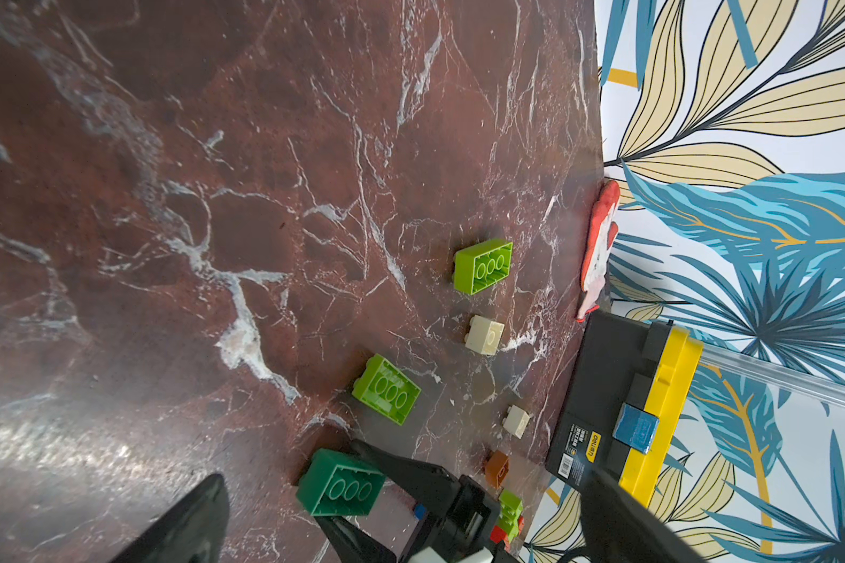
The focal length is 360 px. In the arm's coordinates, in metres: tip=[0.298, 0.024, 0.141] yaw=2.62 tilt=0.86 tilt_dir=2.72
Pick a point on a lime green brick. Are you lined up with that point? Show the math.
Lime green brick: at (482, 261)
Going straight down, the gripper lands at: (205, 328)
Error right in the picture ≈ 0.218 m
Error up in the picture ≈ -0.020 m (as if seen from straight overhead; perspective puts the point's pixel above the landing spot)
Picture right, in the arm's axes = (cos(yaw), sin(yaw)) = (cos(2.62), sin(2.62)) = (-0.867, 0.498)
Picture up, in the arm's axes = (-sin(yaw), cos(yaw)) = (-0.498, -0.867)
Move = error right × picture right + error up × picture up = 0.218 × (-0.867, 0.498) + (-0.020) × (-0.498, -0.867) = (-0.179, 0.126) m
Goal = tip + move = (0.298, 0.024) + (-0.179, 0.126) = (0.119, 0.150) m
Length of the move = √((-0.179)² + 0.126²) = 0.219 m
Lined up (within 0.02 m)? 0.219 ≥ 0.02, so no
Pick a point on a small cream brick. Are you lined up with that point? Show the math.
Small cream brick: at (486, 330)
Going straight down, the gripper lands at: (205, 328)
Error right in the picture ≈ 0.230 m
Error up in the picture ≈ -0.089 m
Picture right, in the arm's axes = (cos(yaw), sin(yaw)) = (cos(2.62), sin(2.62)) = (-0.867, 0.498)
Picture up, in the arm's axes = (-sin(yaw), cos(yaw)) = (-0.498, -0.867)
Move = error right × picture right + error up × picture up = 0.230 × (-0.867, 0.498) + (-0.089) × (-0.498, -0.867) = (-0.155, 0.192) m
Goal = tip + move = (0.298, 0.024) + (-0.155, 0.192) = (0.143, 0.216) m
Length of the move = √((-0.155)² + 0.192²) = 0.247 m
Lined up (within 0.02 m)? 0.247 ≥ 0.02, so no
